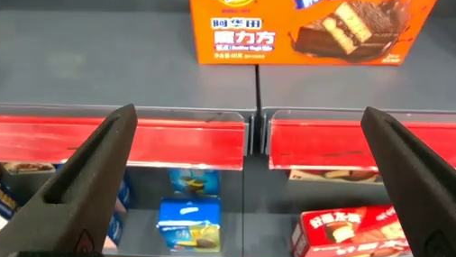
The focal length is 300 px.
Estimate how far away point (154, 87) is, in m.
0.26
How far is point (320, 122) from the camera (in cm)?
23.9
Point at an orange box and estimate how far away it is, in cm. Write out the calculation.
Location: (323, 13)
Edge pixels: (192, 13), (428, 13)
Size in pixels = 428 - 192 = 236 px
Actual size ~ 19.0 cm
Distance from the camera = focal length * actual size / size in pixels = 300 * 19.0 / 236 = 24.2 cm
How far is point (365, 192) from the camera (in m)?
0.67
